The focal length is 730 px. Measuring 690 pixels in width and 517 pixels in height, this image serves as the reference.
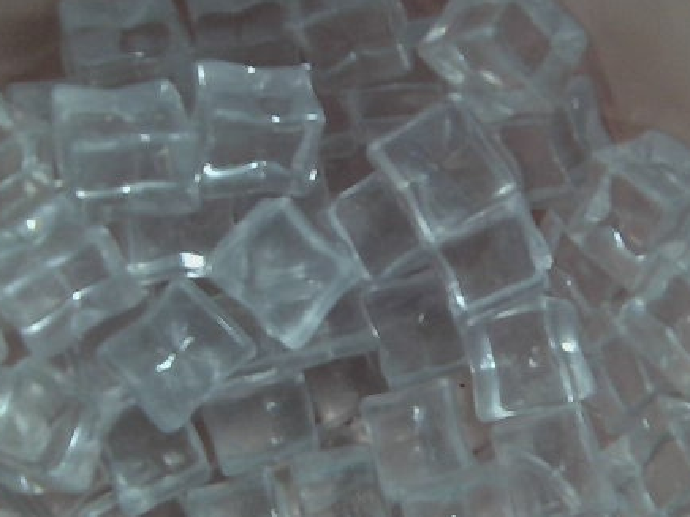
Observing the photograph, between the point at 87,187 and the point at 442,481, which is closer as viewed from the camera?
the point at 87,187

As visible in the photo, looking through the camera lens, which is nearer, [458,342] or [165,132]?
[165,132]

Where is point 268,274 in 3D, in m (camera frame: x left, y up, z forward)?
(0.016, -0.003, 0.159)

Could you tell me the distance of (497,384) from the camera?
0.170 meters

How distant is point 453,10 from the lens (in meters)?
0.150

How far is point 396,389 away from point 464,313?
0.97 inches

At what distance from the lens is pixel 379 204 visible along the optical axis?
164 mm

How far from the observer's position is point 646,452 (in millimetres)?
163

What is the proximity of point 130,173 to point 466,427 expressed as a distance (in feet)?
0.311

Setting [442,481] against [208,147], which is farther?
[442,481]

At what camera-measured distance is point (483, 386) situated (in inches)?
6.68

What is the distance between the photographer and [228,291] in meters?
0.157

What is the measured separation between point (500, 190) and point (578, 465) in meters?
0.068

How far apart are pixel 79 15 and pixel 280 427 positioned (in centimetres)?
9.7

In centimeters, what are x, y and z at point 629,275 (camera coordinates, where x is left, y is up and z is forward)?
(-6.3, -0.4, 15.8)

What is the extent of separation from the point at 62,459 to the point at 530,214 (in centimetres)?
11.4

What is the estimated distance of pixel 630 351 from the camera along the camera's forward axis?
0.165 metres

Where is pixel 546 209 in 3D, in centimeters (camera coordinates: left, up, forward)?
(-4.6, 1.1, 16.5)

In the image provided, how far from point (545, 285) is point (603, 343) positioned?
0.065 ft

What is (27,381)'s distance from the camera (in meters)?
0.153

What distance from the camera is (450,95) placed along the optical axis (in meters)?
0.159
